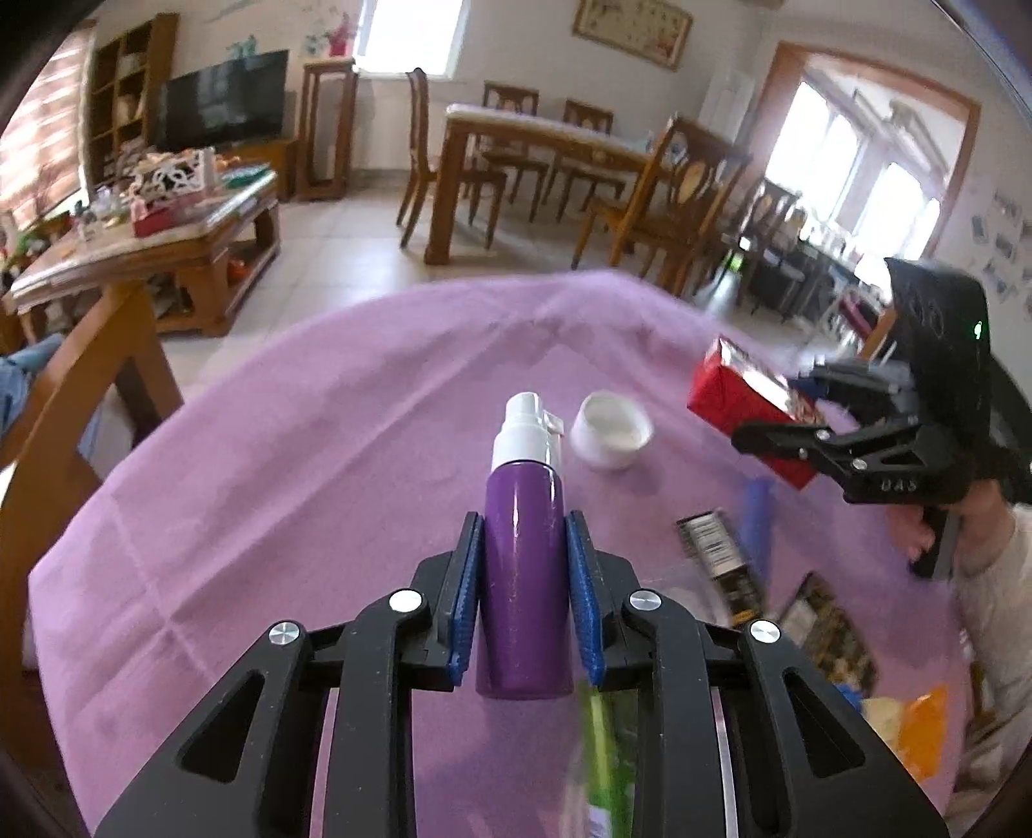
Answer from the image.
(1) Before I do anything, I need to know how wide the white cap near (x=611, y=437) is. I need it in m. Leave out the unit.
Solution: 0.037
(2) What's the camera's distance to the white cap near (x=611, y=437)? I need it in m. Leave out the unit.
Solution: 0.194
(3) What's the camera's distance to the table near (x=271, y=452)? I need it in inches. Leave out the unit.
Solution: 5.7
